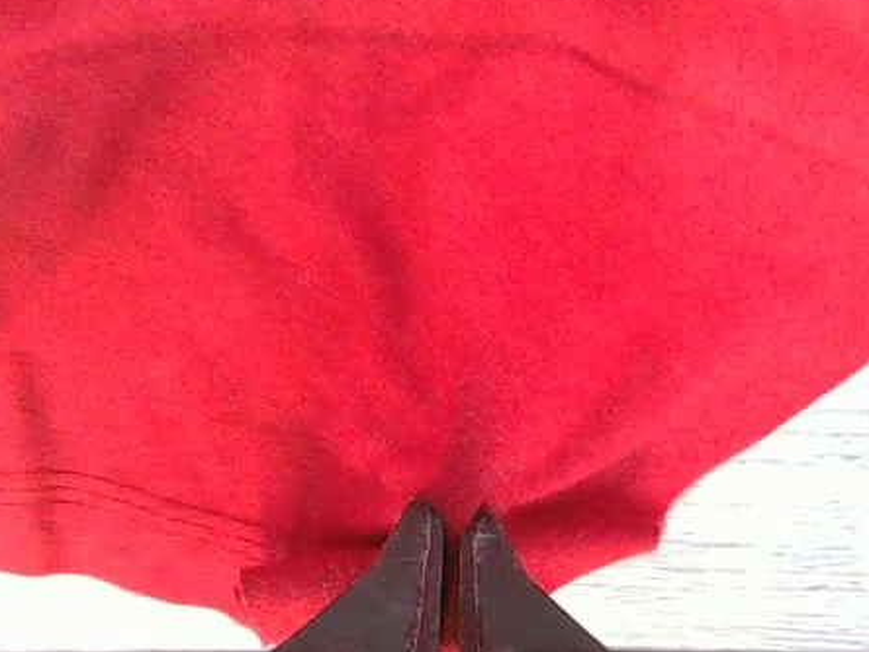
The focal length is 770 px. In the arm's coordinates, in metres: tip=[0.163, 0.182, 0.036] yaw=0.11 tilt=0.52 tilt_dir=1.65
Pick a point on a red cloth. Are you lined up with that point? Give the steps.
Red cloth: pixel (271, 255)
Spot straight below the gripper: (452, 494)
Gap right in the picture ≈ -0.036 m
Gap up in the picture ≈ 0.049 m
Picture right, in the arm's axes = (cos(yaw), sin(yaw)) = (cos(0.11), sin(0.11)) = (0.994, 0.110)
Picture up, in the arm's axes = (-sin(yaw), cos(yaw)) = (-0.110, 0.994)
Move = gap right × picture right + gap up × picture up = -0.036 × (0.994, 0.110) + 0.049 × (-0.110, 0.994) = (-0.041, 0.045) m
New position = tip + move = (0.163, 0.182) + (-0.041, 0.045) = (0.122, 0.227) m
Length of the move = √((-0.041)² + 0.045²) = 0.061 m
Lined up (within 0.02 m)? 0.061 ≥ 0.02, so no
